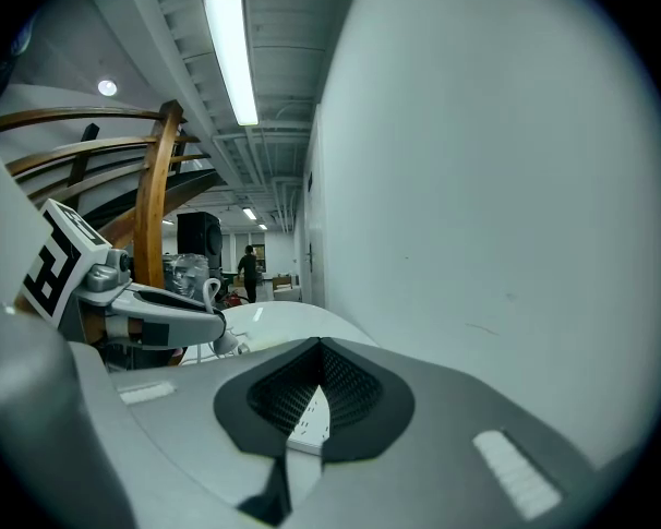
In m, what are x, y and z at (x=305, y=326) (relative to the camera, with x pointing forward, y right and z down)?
(0.581, -0.088, 0.227)

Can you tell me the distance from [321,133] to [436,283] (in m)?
1.122

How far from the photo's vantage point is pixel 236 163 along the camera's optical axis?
2.055 m

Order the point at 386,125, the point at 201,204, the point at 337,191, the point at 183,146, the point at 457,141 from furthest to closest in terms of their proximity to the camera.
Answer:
the point at 201,204 > the point at 183,146 > the point at 337,191 > the point at 386,125 > the point at 457,141

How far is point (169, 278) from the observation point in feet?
3.502

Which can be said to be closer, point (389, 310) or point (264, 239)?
point (389, 310)

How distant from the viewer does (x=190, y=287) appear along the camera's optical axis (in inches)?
48.33

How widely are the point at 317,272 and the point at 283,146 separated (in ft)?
5.114

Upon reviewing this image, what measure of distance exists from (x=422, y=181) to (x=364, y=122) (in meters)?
0.321

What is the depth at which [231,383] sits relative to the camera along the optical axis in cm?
5.4

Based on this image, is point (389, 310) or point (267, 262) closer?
point (389, 310)

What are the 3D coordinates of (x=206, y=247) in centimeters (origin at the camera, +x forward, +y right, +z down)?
(192.9, -168.7, -23.0)

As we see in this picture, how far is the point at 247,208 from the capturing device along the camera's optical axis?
10.686ft

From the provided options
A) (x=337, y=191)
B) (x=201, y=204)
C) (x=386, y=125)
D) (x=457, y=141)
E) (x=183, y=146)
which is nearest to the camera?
(x=457, y=141)

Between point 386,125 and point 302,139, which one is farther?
point 302,139

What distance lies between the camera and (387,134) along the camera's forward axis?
1.034ft

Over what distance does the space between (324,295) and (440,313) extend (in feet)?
2.613

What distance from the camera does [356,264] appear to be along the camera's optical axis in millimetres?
577

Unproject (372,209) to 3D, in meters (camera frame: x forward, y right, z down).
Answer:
(0.435, 0.116, -0.149)

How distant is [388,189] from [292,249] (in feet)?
13.002

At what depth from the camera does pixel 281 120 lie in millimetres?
1178

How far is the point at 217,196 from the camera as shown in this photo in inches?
112.97

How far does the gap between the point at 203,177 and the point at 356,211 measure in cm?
208.9
